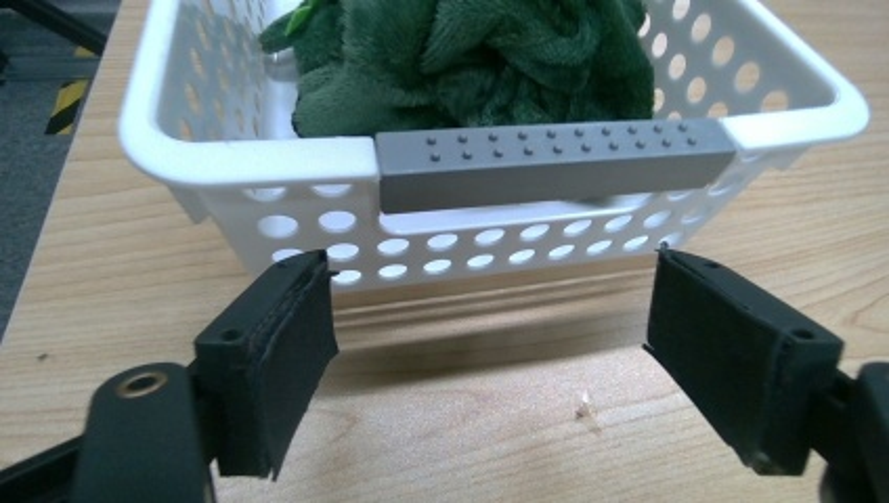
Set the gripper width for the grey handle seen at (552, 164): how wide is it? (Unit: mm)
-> 16 millimeters
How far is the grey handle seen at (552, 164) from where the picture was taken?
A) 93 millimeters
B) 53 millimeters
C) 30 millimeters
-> A)
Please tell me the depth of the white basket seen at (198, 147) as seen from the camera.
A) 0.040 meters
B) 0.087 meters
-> B)
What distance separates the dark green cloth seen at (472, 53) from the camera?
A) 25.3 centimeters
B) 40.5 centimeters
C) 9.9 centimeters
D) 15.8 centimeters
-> D)
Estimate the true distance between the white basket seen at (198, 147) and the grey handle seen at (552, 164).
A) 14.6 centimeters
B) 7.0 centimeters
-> B)
